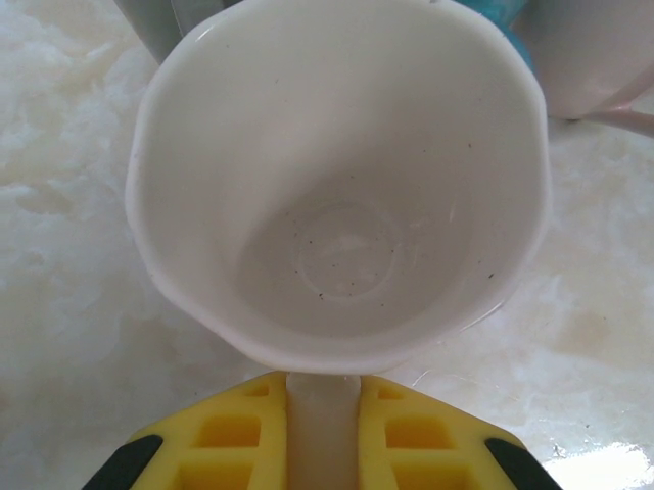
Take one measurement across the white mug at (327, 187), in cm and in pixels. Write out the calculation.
Actual size ≈ 7.9 cm
Opposite edges: (126, 187), (549, 187)
Size in pixels = 549 - 126 = 423 px
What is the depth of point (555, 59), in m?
0.156
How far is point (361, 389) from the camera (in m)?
0.082
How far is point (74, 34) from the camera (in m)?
0.219
